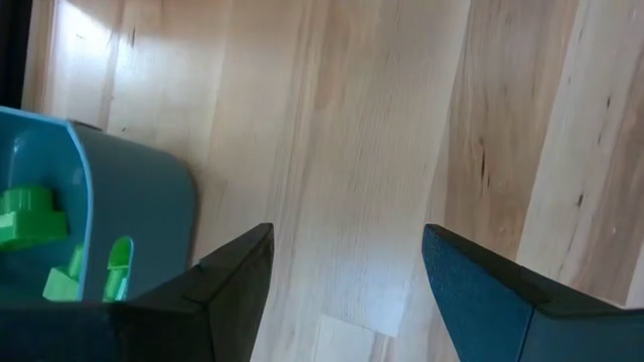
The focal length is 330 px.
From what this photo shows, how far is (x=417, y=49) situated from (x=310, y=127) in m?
0.068

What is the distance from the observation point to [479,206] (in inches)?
6.13

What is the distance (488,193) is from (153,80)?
21.6 cm

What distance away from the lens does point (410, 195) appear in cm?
16.6

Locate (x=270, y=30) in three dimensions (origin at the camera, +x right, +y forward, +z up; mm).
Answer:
(-32, 190, 90)

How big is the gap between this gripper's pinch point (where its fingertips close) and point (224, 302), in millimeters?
54

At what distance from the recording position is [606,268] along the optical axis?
14.0 centimetres

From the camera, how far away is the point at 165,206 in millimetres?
174

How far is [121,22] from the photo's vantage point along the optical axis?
22.6cm

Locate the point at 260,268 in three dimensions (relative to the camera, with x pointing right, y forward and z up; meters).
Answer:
(-0.017, 0.087, -0.023)

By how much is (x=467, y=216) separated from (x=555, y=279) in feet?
0.152

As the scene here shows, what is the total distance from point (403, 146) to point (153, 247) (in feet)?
0.457

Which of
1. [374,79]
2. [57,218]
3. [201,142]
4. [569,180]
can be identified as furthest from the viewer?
[57,218]

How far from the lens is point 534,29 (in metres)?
0.148

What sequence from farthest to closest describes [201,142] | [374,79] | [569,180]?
[201,142], [374,79], [569,180]

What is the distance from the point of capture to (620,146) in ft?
0.453

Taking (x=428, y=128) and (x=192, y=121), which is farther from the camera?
(x=192, y=121)

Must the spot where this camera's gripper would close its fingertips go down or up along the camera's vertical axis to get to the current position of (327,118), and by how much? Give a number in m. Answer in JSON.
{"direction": "up", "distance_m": 0.055}

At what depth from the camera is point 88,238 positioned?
129mm

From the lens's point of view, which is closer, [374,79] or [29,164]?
[374,79]

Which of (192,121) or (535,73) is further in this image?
(192,121)

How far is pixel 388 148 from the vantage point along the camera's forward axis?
0.554 feet

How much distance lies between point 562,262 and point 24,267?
1.200 ft

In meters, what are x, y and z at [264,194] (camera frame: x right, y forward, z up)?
(-0.035, 0.192, -0.006)

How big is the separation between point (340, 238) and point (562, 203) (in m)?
0.106

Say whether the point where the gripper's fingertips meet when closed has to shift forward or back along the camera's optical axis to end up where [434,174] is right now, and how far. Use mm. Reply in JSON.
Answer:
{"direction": "forward", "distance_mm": 53}

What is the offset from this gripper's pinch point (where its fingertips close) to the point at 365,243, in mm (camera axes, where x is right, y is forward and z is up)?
(12, 64, -13)
